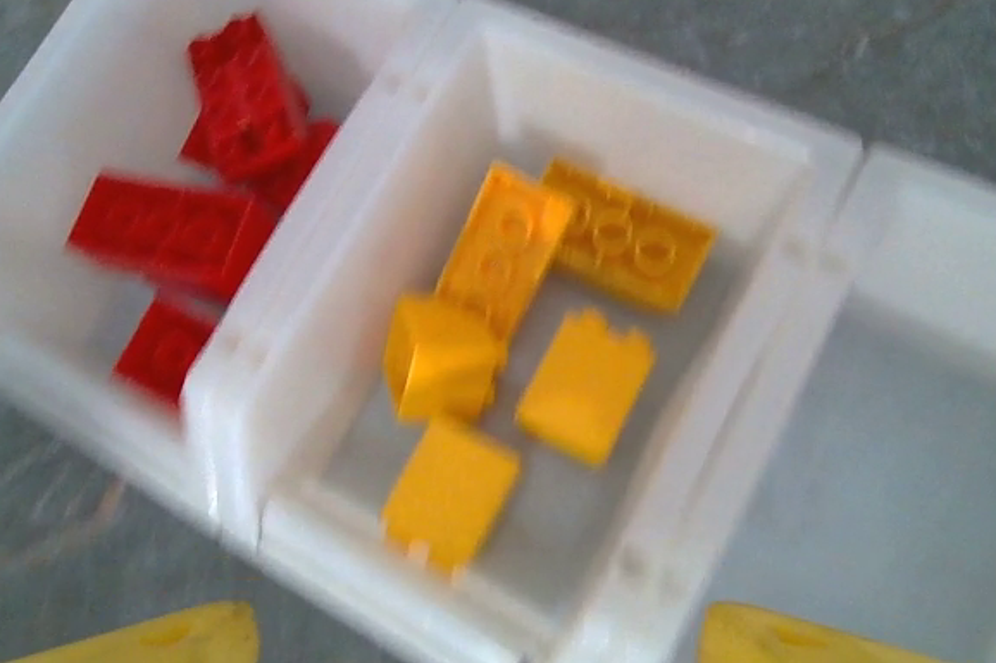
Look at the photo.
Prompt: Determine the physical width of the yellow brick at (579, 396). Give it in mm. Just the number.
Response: 31

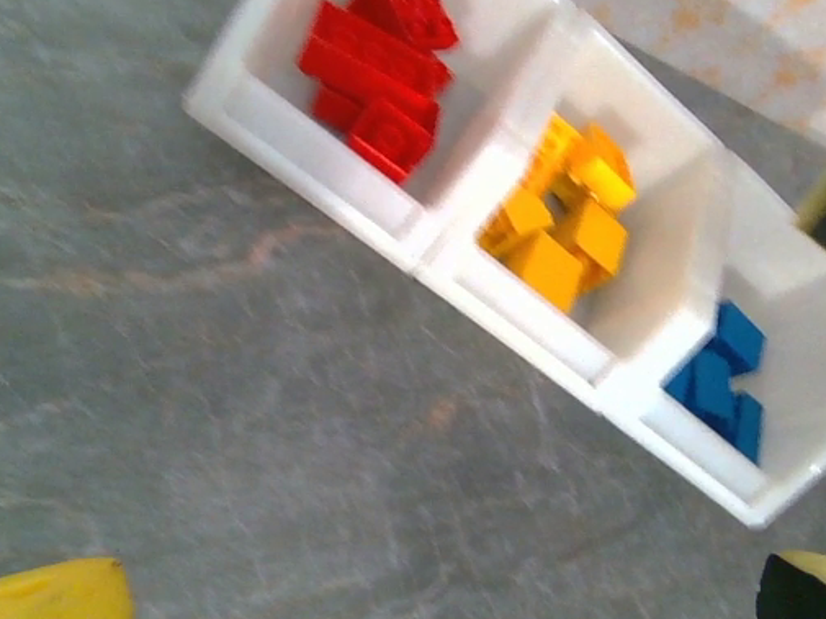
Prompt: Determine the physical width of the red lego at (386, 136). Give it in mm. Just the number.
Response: 33

